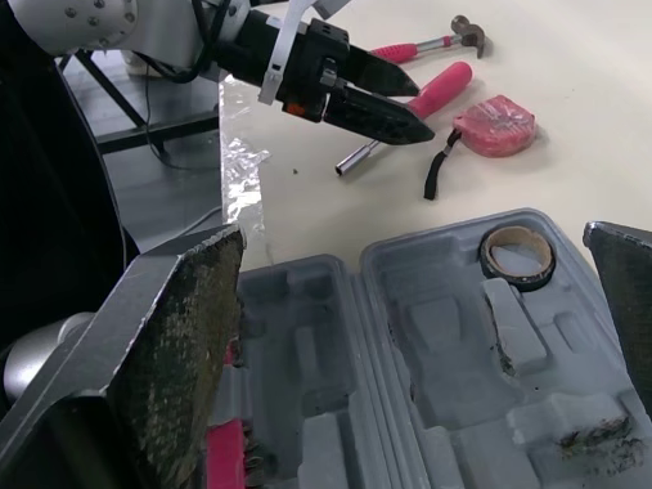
the dark tape roll width: 0.044 m
the dark tape roll depth value: 0.306 m
